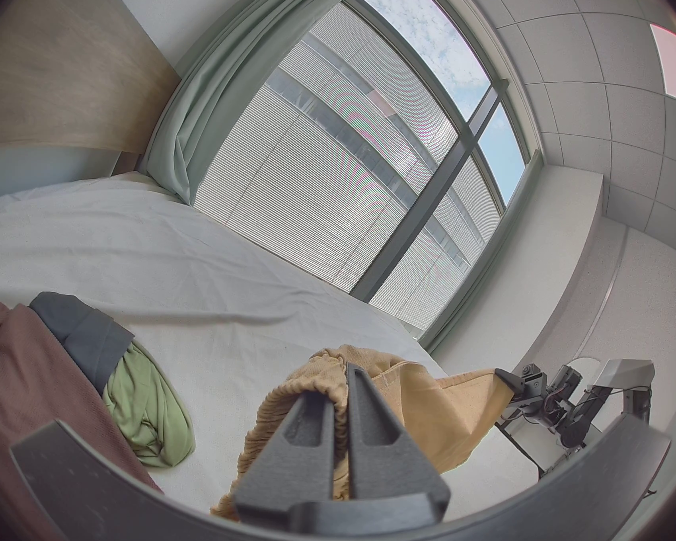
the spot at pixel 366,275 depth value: 5.2 feet
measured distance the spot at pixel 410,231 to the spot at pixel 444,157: 2.4 feet
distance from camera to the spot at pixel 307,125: 3.2 feet
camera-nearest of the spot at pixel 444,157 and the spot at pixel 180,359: the spot at pixel 180,359
